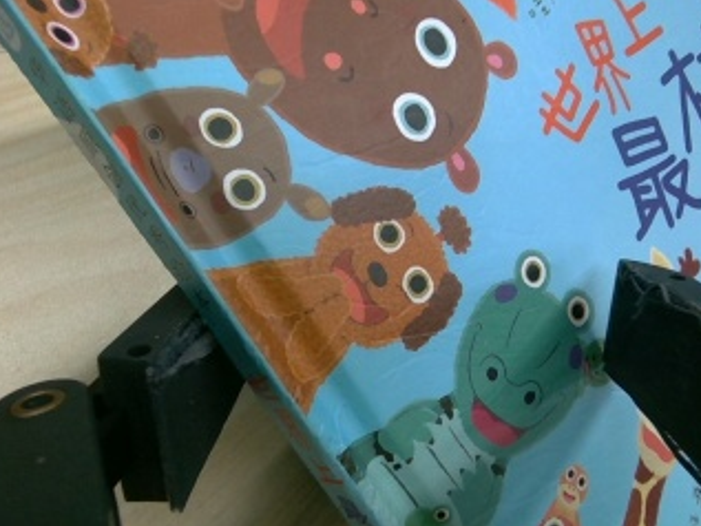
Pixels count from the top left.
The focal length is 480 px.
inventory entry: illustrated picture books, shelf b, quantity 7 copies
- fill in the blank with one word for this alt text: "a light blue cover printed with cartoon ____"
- animals
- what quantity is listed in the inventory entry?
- the entry lists 7 copies.
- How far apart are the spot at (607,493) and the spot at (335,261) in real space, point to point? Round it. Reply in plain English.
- Roughly 7 cm.
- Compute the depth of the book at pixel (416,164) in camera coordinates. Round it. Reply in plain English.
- I'd estimate 8 cm.
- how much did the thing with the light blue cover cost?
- i can't tell what it cost from the photo.
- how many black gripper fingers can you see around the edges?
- there are two black gripper fingers in view.
